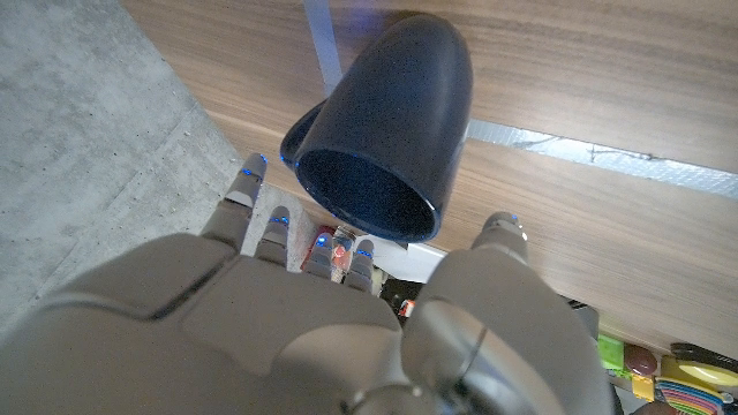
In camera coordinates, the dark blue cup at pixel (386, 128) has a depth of 11 centimeters.
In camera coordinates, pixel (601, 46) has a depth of 13 centimeters.
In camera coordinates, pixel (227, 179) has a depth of 43 centimeters.
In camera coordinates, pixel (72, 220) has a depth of 26 centimeters.
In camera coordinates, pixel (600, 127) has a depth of 16 centimeters.
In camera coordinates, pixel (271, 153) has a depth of 39 centimeters.
